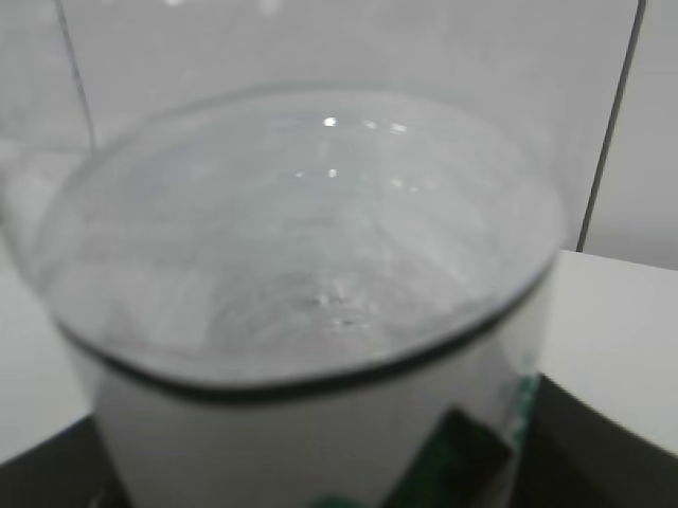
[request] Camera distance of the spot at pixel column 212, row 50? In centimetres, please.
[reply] 37.7 centimetres or so.
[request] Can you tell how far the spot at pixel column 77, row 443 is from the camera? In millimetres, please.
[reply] I'd say 69 millimetres.
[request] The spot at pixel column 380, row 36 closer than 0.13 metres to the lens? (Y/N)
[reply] N
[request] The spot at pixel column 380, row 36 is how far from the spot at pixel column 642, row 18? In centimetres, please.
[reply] Best guess: 14.4 centimetres.
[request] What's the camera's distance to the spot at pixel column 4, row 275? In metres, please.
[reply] 0.325 metres.
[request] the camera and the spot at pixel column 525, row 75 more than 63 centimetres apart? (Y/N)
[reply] N
